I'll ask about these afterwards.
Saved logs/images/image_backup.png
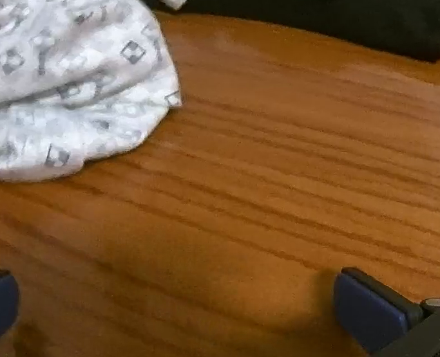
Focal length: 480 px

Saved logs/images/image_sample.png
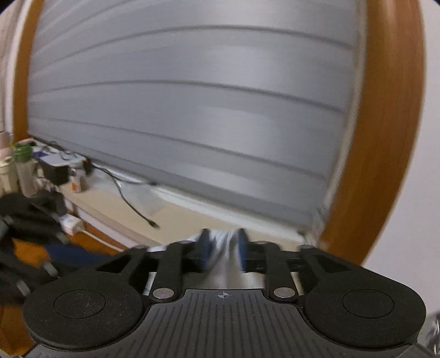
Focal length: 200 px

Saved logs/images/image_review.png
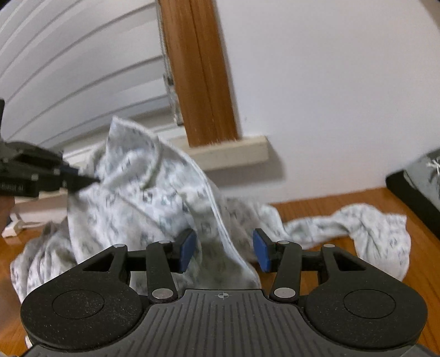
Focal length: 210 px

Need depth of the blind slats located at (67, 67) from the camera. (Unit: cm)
33.2 cm
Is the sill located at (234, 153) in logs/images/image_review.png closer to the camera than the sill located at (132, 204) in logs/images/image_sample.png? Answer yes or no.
yes
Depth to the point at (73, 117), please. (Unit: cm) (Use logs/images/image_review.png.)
38.4 cm
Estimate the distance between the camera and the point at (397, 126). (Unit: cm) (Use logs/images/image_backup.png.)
23.5 cm
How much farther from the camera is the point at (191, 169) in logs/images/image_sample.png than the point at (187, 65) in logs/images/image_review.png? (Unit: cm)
14.0 cm
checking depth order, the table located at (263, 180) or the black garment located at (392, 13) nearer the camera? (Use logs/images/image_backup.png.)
the table
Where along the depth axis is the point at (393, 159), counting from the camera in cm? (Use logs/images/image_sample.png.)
20.2 cm
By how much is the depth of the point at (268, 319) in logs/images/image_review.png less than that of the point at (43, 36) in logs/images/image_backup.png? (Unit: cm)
14.2 cm
